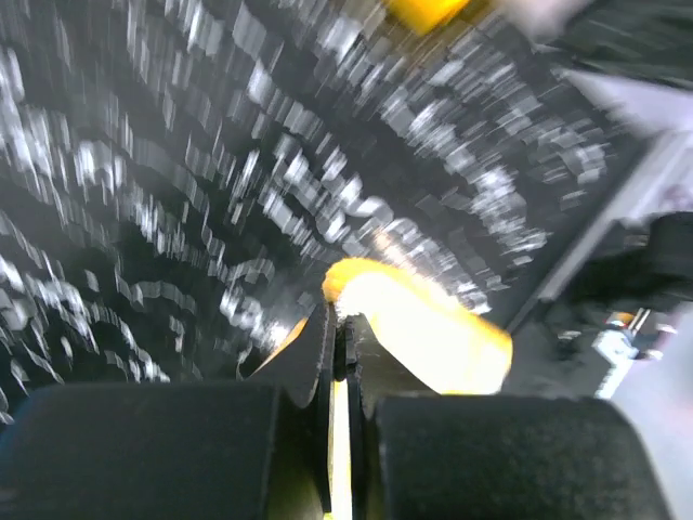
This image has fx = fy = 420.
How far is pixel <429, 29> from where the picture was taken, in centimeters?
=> 55.3 centimeters
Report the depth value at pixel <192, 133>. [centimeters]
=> 44.4 centimeters
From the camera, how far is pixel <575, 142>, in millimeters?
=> 581 millimeters
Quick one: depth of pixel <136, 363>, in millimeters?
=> 374 millimeters
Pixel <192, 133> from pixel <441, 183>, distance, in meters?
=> 0.286 meters
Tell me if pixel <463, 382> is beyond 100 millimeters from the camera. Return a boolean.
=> True
